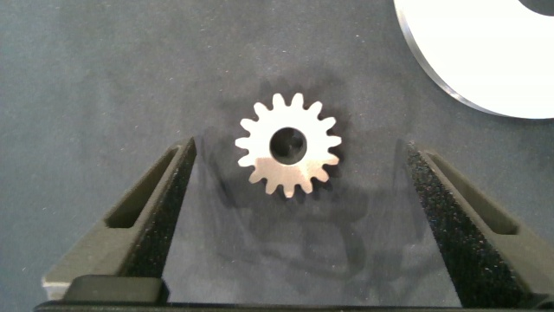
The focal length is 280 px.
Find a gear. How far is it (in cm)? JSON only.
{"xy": [287, 172], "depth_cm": 11.3}
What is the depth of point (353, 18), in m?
0.13
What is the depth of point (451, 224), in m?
0.09
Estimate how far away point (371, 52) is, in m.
0.13
